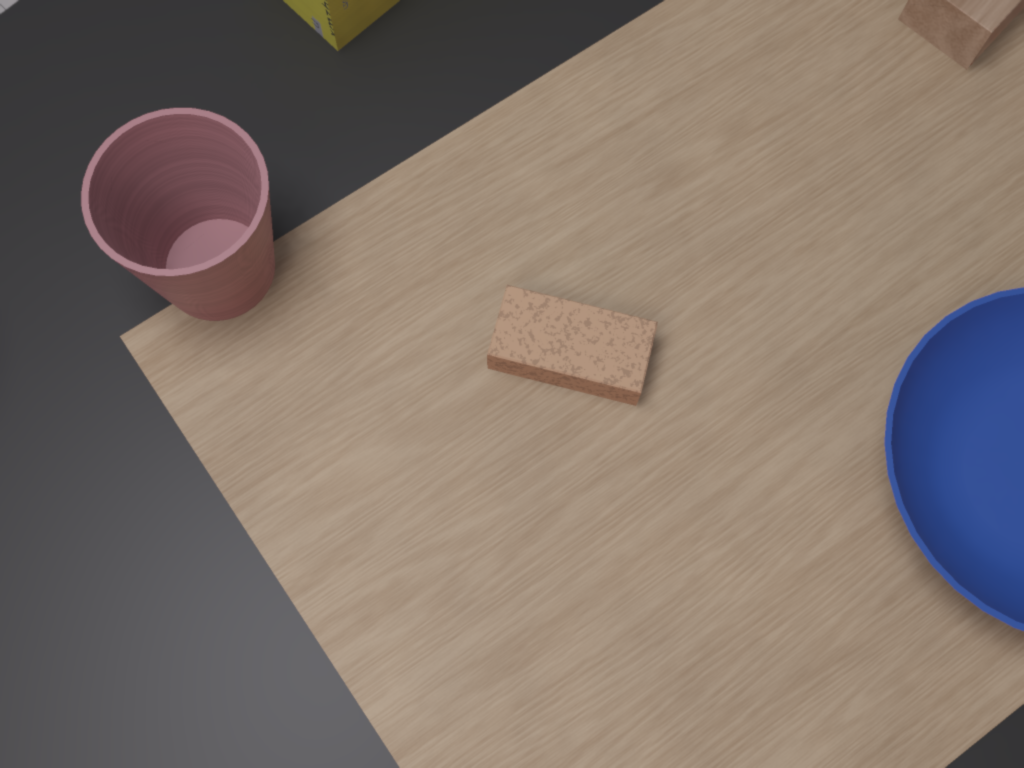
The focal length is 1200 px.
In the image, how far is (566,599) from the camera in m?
0.551

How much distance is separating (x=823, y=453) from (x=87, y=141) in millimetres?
403

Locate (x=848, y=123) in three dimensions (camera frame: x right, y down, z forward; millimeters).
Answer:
(176, -136, 628)

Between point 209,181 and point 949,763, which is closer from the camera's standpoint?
point 949,763

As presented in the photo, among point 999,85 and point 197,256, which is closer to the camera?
point 197,256

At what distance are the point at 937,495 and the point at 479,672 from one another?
22.8 centimetres

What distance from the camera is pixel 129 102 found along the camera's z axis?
24.72 inches

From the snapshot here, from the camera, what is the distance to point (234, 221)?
23.68 inches

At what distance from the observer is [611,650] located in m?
0.544

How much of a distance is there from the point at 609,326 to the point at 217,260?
0.182 metres

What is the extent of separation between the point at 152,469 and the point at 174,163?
0.144 m

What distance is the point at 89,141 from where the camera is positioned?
0.621 m

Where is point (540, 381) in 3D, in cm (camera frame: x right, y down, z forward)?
(1.4, -0.1, 58.1)

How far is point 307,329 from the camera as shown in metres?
0.589

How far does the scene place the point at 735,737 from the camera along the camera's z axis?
53.4 centimetres

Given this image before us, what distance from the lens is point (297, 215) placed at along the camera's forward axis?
61.0 centimetres

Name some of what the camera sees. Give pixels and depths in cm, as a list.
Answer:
- cup (185,210): 58.8 cm

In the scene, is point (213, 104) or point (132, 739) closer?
point (132, 739)
